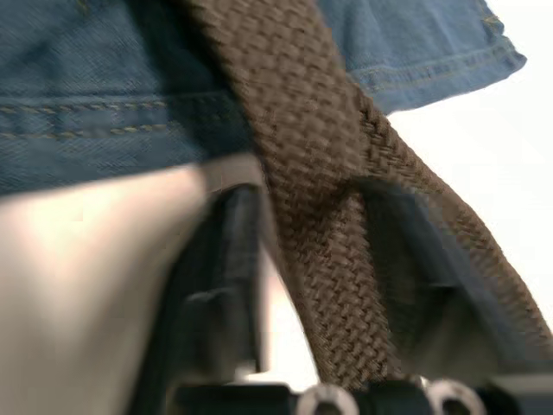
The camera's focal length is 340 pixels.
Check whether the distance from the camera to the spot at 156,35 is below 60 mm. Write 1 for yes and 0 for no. 0
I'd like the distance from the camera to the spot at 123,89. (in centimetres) It's roughly 10.0 cm from the lens.
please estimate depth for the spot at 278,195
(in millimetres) Its depth is about 95 mm.
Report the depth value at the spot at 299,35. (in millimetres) About 94 mm.
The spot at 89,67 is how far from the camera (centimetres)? Roughly 9.6 cm from the viewpoint.
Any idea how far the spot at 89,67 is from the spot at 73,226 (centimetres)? I'd say 4.5 cm.
